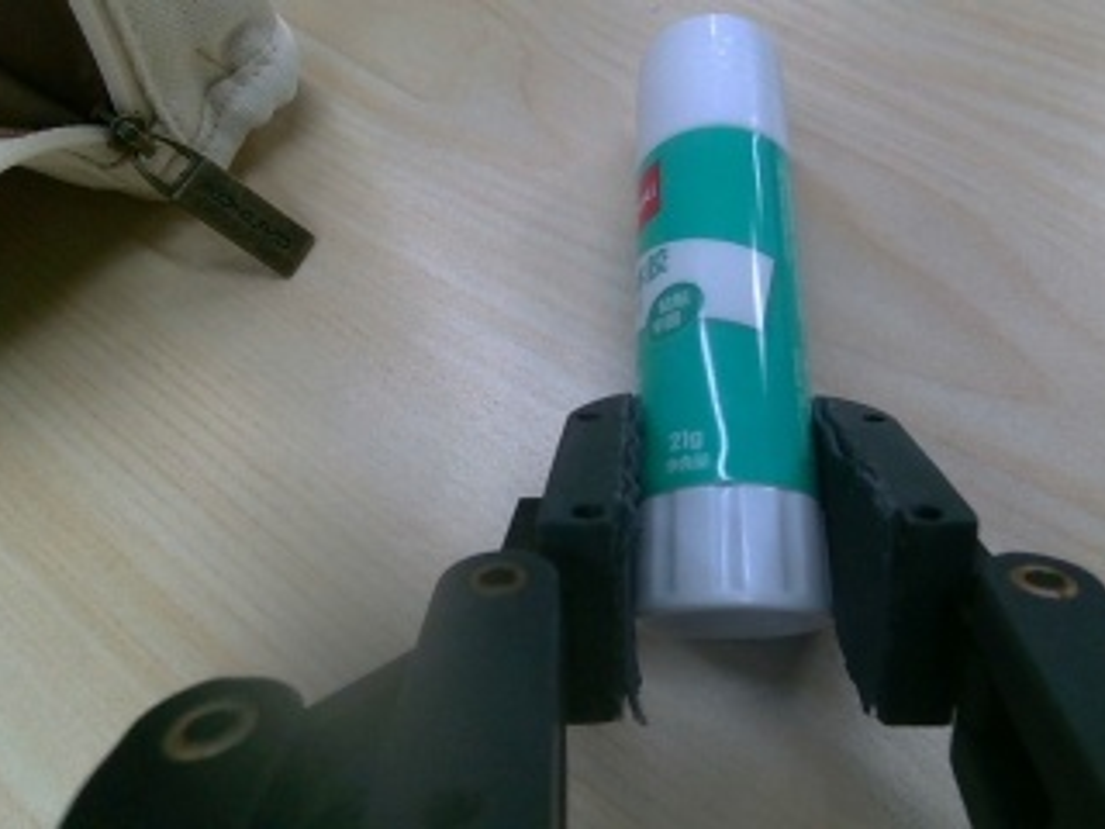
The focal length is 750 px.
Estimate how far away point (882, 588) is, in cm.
7.3
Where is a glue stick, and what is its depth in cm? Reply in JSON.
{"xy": [733, 550], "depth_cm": 8.1}
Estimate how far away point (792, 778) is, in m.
0.10
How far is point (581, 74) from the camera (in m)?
0.15
